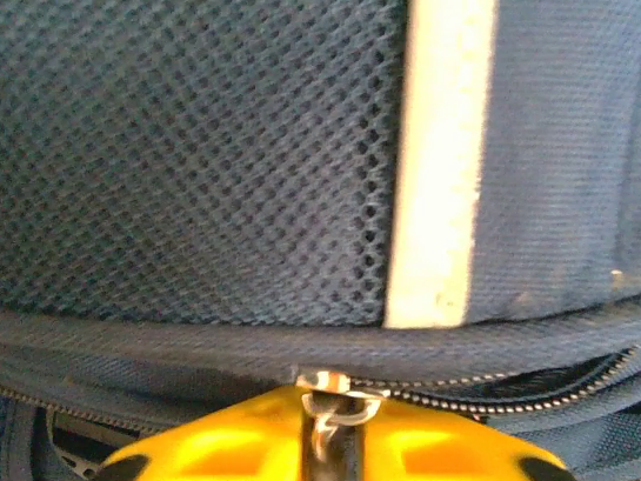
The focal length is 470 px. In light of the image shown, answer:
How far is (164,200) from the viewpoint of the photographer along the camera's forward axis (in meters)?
0.071

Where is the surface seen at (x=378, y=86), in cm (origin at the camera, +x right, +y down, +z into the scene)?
(0.8, -2.2, 6.5)

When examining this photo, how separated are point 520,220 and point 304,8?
0.143 feet

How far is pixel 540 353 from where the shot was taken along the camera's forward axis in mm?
70

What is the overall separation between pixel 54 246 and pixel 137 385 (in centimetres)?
3.0

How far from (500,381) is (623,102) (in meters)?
0.048

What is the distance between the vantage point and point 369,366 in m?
0.071

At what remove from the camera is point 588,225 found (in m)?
0.070

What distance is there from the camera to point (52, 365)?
0.274ft

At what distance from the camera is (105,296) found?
0.076 meters

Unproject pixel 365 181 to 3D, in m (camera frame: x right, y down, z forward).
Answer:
(0.007, -0.009, 0.068)

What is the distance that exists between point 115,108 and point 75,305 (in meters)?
0.033

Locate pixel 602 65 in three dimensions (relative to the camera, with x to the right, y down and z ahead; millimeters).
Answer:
(40, -25, 65)

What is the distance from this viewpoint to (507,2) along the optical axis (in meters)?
0.061

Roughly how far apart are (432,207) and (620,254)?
33 millimetres

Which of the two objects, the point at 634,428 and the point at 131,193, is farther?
the point at 634,428

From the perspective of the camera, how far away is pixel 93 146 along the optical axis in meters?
0.068

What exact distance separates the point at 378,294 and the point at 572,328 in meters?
0.030

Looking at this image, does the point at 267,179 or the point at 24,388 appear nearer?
the point at 267,179

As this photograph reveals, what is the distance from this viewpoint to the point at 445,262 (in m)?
0.070

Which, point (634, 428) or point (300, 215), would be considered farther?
point (634, 428)
